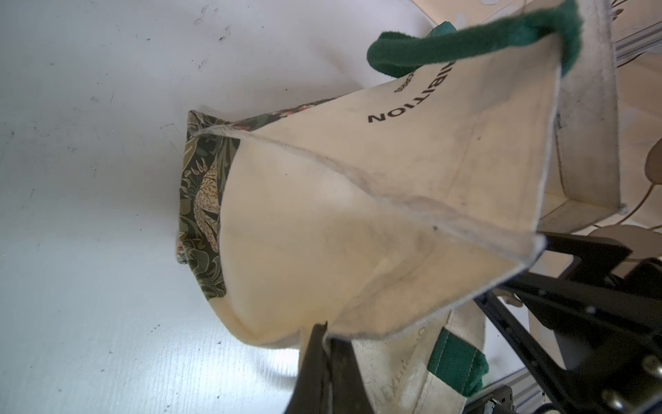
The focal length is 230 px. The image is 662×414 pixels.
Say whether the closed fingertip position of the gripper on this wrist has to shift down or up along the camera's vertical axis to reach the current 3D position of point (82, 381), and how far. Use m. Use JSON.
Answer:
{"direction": "down", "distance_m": 0.070}

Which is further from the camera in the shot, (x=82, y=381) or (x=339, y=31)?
(x=339, y=31)

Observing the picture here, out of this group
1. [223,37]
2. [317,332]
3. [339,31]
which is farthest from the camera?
[339,31]

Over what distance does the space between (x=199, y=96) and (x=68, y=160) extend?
4.48 inches

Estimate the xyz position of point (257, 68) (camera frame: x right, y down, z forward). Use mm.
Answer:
(-85, -151, 270)

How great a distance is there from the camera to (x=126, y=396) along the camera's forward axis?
0.180 metres

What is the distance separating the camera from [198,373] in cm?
20.6

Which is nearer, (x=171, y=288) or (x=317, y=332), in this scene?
(x=317, y=332)

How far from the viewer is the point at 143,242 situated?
197mm

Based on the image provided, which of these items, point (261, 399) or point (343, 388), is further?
point (261, 399)

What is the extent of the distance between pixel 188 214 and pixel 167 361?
4.62 inches

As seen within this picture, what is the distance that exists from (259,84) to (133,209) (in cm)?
17.6

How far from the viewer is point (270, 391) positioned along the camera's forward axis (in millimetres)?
236

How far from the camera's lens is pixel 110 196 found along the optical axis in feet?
0.619

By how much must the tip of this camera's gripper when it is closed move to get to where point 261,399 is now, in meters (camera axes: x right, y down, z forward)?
(-0.069, 0.130, 0.135)

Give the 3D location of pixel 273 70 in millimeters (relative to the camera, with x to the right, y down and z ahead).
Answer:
(-69, -154, 281)

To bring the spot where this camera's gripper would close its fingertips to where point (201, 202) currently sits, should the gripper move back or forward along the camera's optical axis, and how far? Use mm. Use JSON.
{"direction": "forward", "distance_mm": 116}

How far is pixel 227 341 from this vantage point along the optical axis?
22.1 centimetres

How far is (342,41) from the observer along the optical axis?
13.78 inches

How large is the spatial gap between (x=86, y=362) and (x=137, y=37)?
0.256m

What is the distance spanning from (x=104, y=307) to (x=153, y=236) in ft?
0.191

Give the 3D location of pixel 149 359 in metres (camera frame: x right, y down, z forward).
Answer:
(-0.149, 0.118, 0.190)

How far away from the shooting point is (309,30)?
0.319 m

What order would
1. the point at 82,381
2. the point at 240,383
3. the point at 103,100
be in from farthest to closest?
the point at 240,383
the point at 103,100
the point at 82,381

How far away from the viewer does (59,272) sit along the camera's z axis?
0.169 metres

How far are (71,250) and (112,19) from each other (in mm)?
187

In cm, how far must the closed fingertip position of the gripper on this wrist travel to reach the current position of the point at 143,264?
18.7
